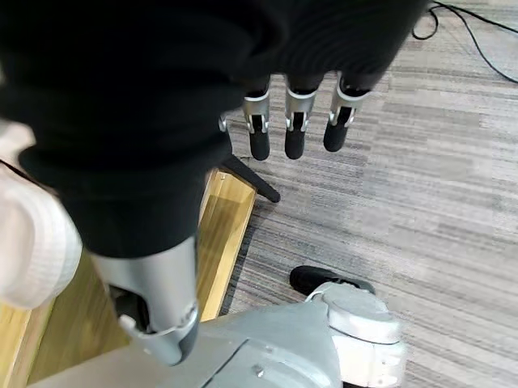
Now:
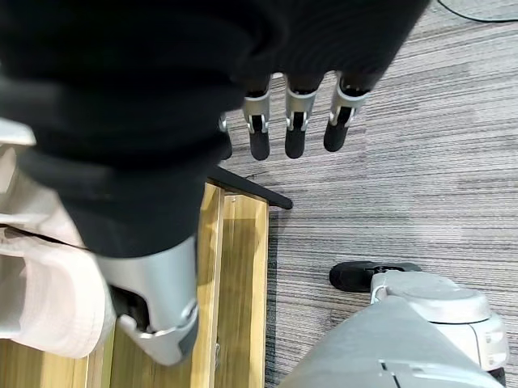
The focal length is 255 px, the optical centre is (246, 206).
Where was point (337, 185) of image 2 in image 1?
[328, 193]
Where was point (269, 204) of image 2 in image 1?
[256, 193]
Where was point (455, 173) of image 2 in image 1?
[438, 215]
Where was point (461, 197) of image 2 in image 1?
[436, 239]
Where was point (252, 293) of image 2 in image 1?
[216, 274]
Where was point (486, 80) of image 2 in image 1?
[493, 136]
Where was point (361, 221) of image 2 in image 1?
[339, 235]
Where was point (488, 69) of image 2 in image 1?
[499, 127]
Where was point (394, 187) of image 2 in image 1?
[379, 212]
